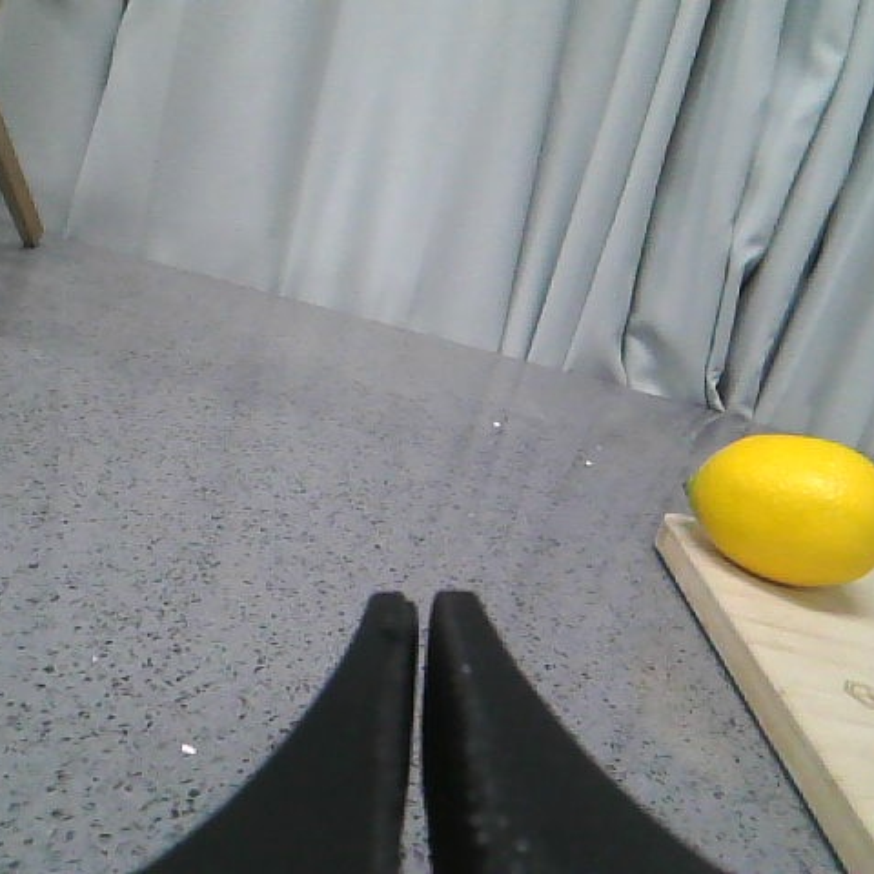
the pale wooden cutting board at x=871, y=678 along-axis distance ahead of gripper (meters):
0.186
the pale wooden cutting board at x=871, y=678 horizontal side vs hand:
right
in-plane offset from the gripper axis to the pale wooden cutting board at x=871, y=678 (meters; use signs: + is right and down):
0.173, 0.148
